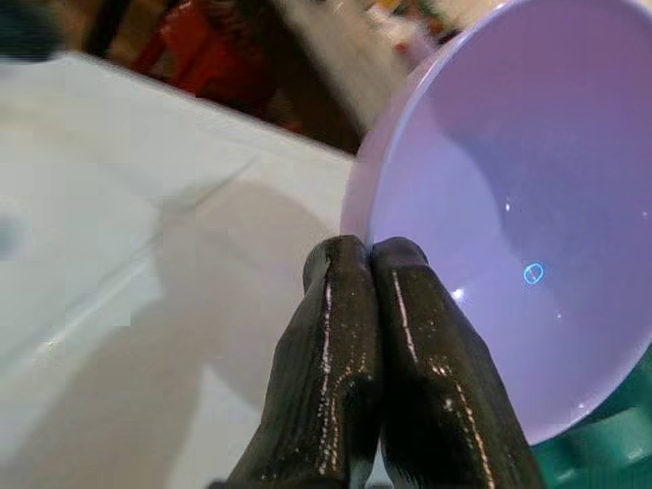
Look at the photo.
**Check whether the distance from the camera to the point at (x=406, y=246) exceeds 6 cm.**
yes

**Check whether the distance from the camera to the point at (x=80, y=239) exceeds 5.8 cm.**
yes

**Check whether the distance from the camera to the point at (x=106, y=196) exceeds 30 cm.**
no

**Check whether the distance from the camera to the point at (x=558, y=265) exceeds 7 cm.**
yes

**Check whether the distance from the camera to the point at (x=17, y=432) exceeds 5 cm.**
yes

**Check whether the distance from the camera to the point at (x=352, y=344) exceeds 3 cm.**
yes

